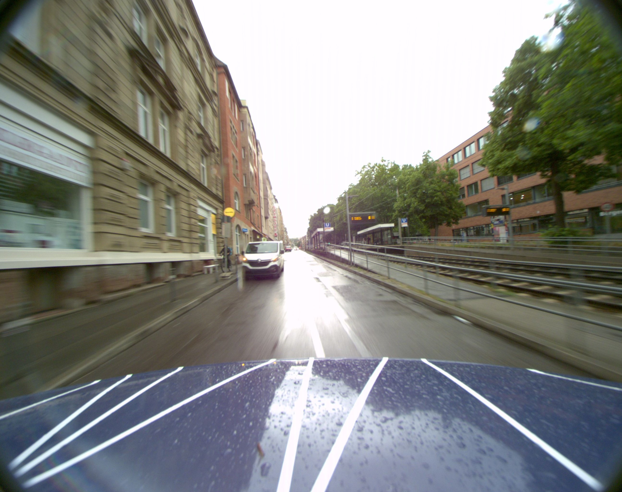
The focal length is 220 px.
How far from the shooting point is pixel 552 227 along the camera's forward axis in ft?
52.9

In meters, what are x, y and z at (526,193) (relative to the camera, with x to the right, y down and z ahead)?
(29.64, -7.58, 30.20)

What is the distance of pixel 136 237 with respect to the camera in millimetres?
7406

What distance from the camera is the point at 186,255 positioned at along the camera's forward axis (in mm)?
10857

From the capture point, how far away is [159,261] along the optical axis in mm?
8493

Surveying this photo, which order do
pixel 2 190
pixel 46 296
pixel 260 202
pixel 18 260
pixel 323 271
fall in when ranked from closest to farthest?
pixel 18 260, pixel 46 296, pixel 2 190, pixel 323 271, pixel 260 202

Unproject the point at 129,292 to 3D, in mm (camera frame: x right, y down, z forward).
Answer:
(-5858, 1408, 7013)

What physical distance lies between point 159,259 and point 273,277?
4724 millimetres

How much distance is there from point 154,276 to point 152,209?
8.72 ft

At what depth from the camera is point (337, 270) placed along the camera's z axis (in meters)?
14.2

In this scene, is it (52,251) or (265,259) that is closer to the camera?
(52,251)

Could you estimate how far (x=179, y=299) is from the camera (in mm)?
6678

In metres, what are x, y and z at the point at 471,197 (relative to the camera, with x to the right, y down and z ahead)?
(26.32, -8.37, 35.99)

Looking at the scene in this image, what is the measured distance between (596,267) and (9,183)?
2049 centimetres

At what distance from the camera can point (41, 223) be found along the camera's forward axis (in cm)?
530

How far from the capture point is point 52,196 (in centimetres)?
605

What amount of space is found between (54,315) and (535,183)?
133ft

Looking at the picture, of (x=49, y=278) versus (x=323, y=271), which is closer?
(x=49, y=278)

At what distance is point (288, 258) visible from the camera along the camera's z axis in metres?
29.1

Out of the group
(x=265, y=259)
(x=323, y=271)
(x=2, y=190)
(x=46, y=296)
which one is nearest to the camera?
(x=46, y=296)

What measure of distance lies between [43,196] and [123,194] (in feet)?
5.74

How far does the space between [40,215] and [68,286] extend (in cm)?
254

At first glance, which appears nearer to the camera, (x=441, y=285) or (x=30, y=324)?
(x=30, y=324)
